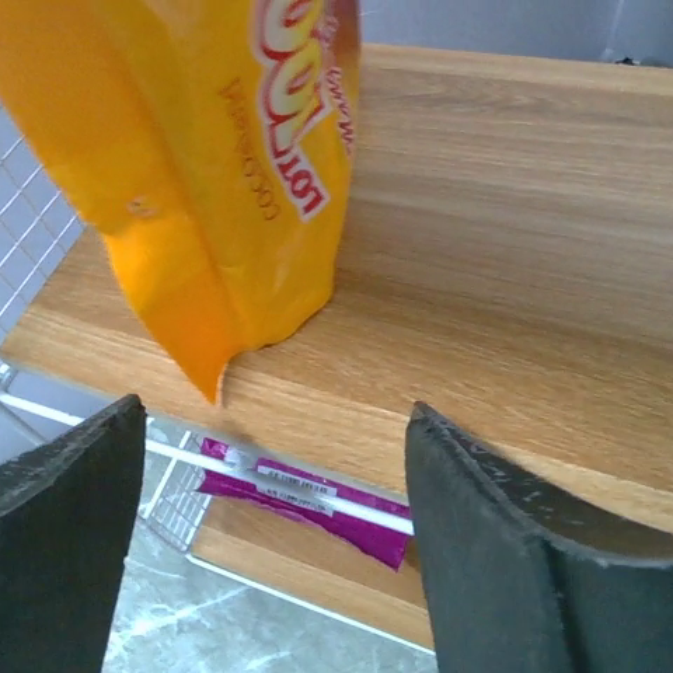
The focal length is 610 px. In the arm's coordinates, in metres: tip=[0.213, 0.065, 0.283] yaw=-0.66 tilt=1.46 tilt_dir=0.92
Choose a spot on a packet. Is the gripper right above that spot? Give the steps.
Packet: at (181, 98)
Spot straight below the gripper: (290, 452)
Error right in the image ~ -0.011 m
Error up in the image ~ 0.038 m
Image right, in the arm's axes = (cos(yaw), sin(yaw)) = (cos(-0.66), sin(-0.66)) = (0.790, -0.613)
Image up, in the arm's axes = (-sin(yaw), cos(yaw)) = (0.613, 0.790)
Move = error right * image right + error up * image up = -0.011 * (0.790, -0.613) + 0.038 * (0.613, 0.790) = (0.015, 0.037) m
Goal = tip + move = (0.213, 0.065) + (0.015, 0.037) = (0.228, 0.102) m
Distance to move = sqrt(0.015**2 + 0.037**2) = 0.040 m
Lined up (within 0.02 m)? 0.040 >= 0.02, so no
